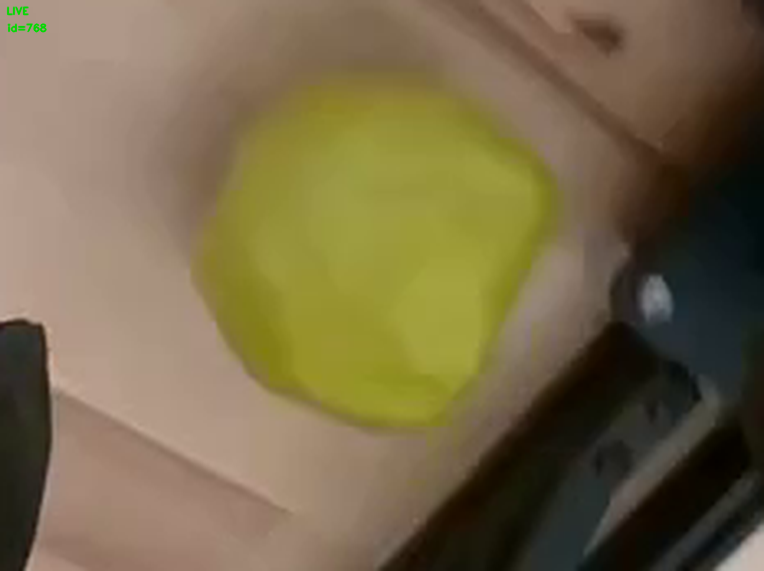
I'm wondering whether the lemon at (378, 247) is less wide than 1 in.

no

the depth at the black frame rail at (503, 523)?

It's about 11.2 in away.

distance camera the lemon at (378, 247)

It's 8.0 in away.

